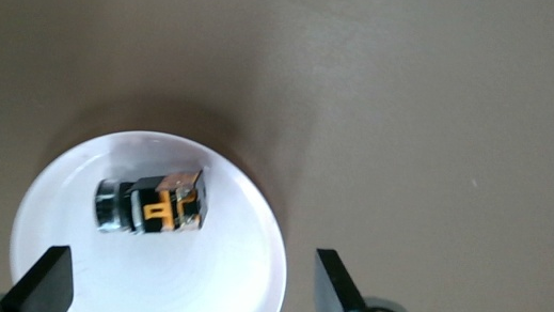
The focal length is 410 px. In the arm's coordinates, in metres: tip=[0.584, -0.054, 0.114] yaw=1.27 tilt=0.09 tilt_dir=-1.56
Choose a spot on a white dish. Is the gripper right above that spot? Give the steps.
White dish: pixel (233, 299)
Where the gripper would land: (221, 174)
Error right in the picture ≈ 0.007 m
Error up in the picture ≈ -0.090 m
Picture right, in the arm's axes = (cos(yaw), sin(yaw)) = (cos(1.27), sin(1.27)) = (0.296, 0.955)
Picture up, in the arm's axes = (-sin(yaw), cos(yaw)) = (-0.955, 0.296)
Move = error right × picture right + error up × picture up = 0.007 × (0.296, 0.955) + (-0.090) × (-0.955, 0.296) = (0.088, -0.020) m
New position = tip + move = (0.584, -0.054) + (0.088, -0.020) = (0.672, -0.074) m
Distance to move = √(0.088² + (-0.020)²) = 0.090 m
Lined up (within 0.02 m)? 0.090 ≥ 0.02, so no
